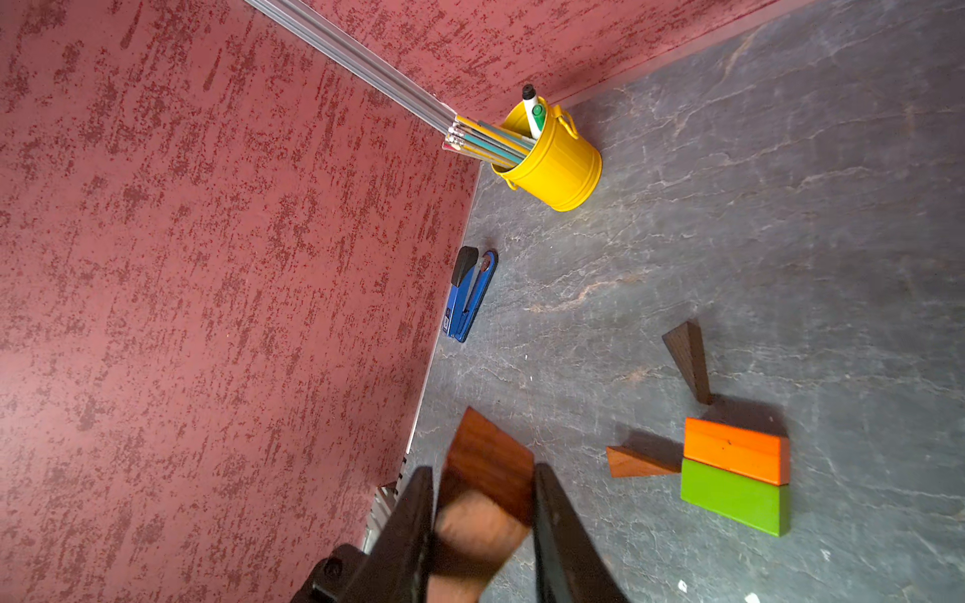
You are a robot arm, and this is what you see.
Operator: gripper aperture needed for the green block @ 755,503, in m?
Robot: Roughly 0.030 m.
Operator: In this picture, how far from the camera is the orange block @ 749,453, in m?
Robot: It's about 0.243 m away.
